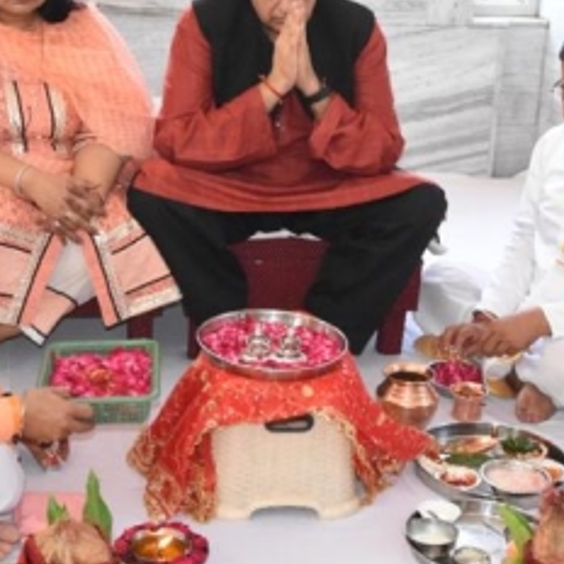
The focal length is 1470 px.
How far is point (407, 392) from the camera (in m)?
3.746
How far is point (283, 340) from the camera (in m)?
3.354
